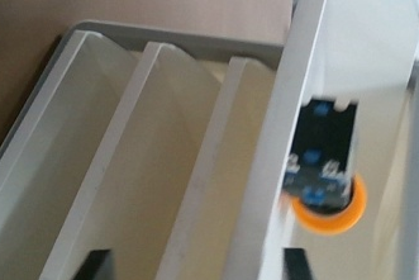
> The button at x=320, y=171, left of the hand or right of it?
right
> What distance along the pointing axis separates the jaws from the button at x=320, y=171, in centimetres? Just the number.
6.2
